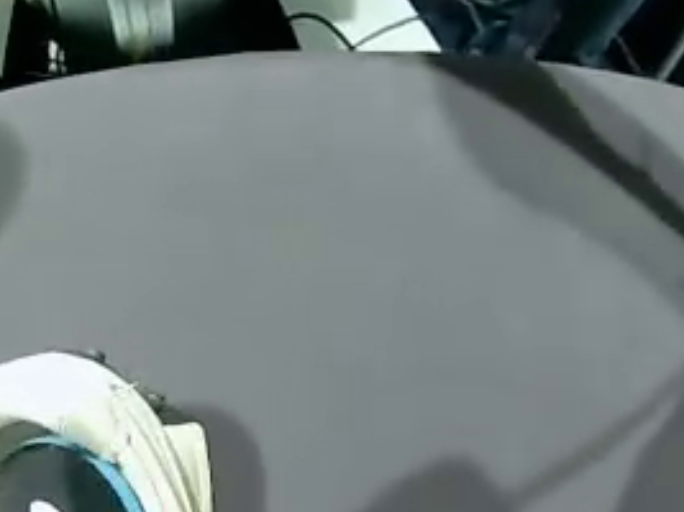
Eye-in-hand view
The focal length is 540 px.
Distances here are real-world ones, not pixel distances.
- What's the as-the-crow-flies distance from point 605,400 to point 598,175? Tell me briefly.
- The distance separating point 605,400 and point 598,175 is roughly 17.0 centimeters.
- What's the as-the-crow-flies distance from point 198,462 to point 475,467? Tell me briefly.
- The distance separating point 198,462 and point 475,467 is roughly 13.4 centimeters.
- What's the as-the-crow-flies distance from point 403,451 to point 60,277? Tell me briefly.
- The distance separating point 403,451 and point 60,277 is roughly 19.2 centimeters.
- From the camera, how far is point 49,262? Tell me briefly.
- From the lens, point 49,262 is about 25.3 centimeters away.
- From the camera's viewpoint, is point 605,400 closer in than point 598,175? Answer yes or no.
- Yes.
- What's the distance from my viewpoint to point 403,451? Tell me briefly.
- Point 403,451 lies at roughly 24.4 centimeters from the camera.
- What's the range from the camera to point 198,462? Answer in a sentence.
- In this image, the depth of point 198,462 is roughly 21.0 centimeters.
